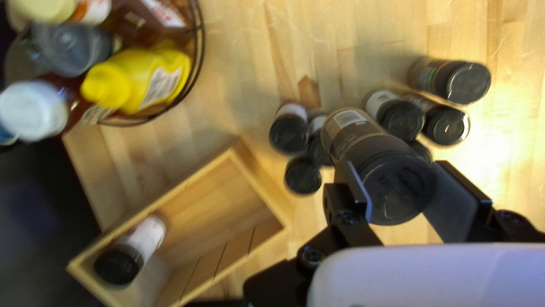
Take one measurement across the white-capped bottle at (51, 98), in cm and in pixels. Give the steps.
True size ≈ 5.5 cm
Endpoints: (45, 75), (62, 132)
Size in the image = √((62 − 45)² + (132 − 75)²) = 59 px
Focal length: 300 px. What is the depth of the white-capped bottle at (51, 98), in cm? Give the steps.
Distance = focal length × true size / size in the image = 300 × 5.5 / 59 = 28.0 cm
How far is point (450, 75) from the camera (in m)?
0.288
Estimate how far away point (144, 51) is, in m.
0.301
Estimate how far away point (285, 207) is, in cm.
44.3
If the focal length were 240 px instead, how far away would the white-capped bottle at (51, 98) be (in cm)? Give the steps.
Distance = focal length × true size / size in the image = 240 × 5.5 / 59 = 22.4 cm
